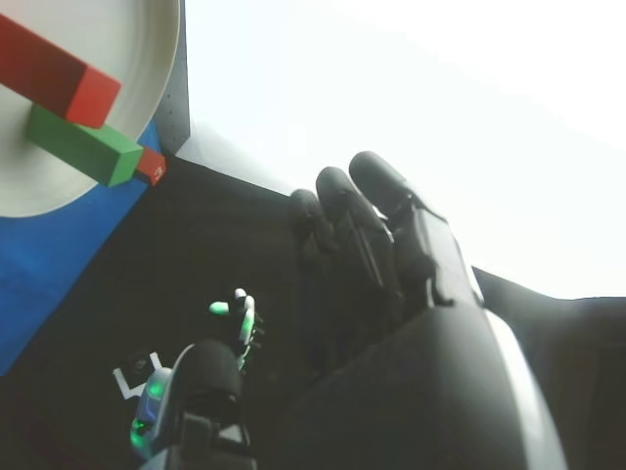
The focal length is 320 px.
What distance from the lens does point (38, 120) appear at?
20.3 cm

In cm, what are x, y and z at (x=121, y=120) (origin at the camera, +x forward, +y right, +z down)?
(28.0, -18.6, -11.3)

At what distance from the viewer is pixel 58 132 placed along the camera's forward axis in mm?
205

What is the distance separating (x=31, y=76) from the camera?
0.15 metres

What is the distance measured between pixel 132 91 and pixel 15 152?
0.352ft

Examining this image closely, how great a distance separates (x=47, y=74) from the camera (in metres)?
0.15

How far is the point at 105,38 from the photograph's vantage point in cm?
22.9

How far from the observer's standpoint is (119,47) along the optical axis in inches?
9.64

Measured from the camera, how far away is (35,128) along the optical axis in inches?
8.10

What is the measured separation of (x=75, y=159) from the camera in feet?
0.70

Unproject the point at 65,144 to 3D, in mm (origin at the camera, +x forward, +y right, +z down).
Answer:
(208, -177, -69)

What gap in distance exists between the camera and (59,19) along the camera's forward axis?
189 millimetres

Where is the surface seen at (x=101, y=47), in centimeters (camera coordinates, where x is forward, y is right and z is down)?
(23.0, -17.0, -14.7)
